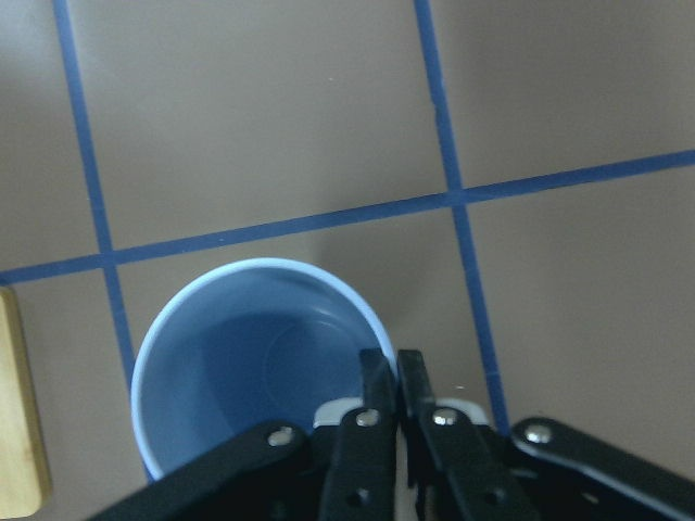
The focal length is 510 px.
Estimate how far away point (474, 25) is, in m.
0.324
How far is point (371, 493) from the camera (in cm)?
8.7
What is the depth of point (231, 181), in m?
0.336
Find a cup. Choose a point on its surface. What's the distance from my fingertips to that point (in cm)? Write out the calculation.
Where the fingertips would meet: at (392, 382), depth ≈ 15.9 cm
Cup: at (258, 342), depth ≈ 23.0 cm
Ahead = object depth − fingertip depth = 23.0 − 15.9 = 7.1 cm
Right of the fingertips ≈ -5.6 cm
Down from the fingertips ≈ -0.1 cm
Total distance = √(ahead² + right² + down²) = √(7.1² + (-5.6)² + (-0.1)²) = 9.0 cm
